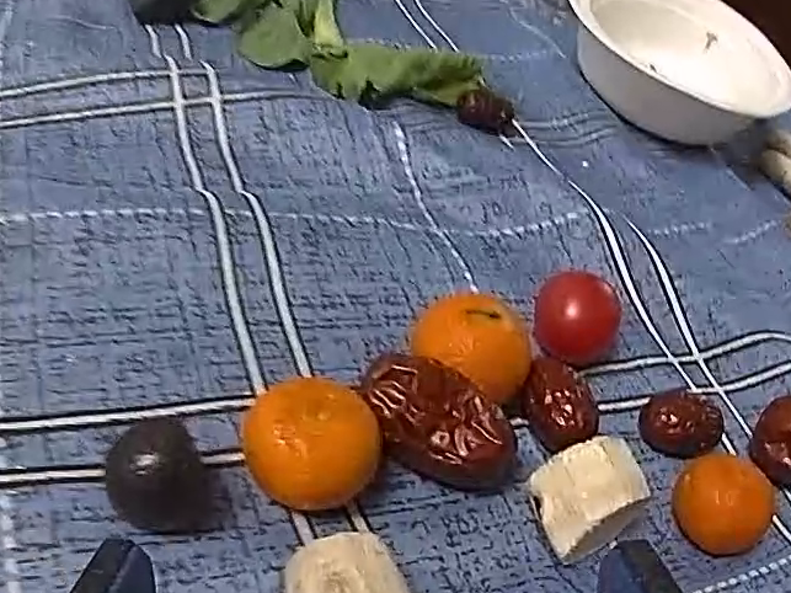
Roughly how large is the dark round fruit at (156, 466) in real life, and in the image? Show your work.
Physical span ≈ 2.5 cm
Edge pixels: (149, 420), (167, 532)
Span in the image = √((167 − 149)² + (532 − 420)²) = 113 px
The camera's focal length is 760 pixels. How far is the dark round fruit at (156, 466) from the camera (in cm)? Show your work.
Distance = focal length × physical span / span in the image = 760 × 2.5 / 113 = 16.8 cm
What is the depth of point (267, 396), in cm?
17.9
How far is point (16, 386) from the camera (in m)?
0.182
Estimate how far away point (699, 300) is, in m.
0.281
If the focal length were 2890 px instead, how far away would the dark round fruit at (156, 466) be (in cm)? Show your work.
Distance = focal length × physical span / span in the image = 2890 × 2.5 / 113 = 63.9 cm
